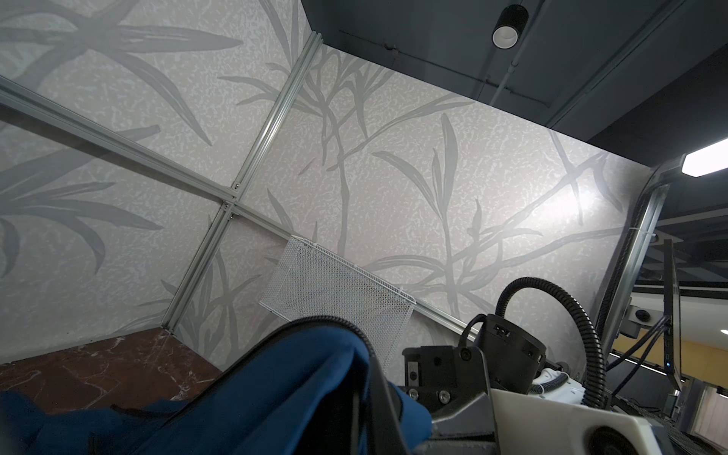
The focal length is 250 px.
Operator: I'm checking: the spot at pixel 626,287 further than 50cm from the camera? Reply YES or NO.
Robot: YES
Operator: How far away does the spot at pixel 620,337 sit from the point where this was shot in cm?
Robot: about 63.9cm
Operator: Could you estimate how far the spot at pixel 511,36 is from the camera in cm?
Robot: about 163.4cm
Operator: distance camera the spot at pixel 267,100
[cm]
Robot: about 77.2cm
Operator: What depth does the camera see the spot at pixel 451,147 at in cm?
Robot: about 74.4cm
Operator: What distance separates the spot at pixel 112,87 from the camera in cm?
Robot: about 43.4cm
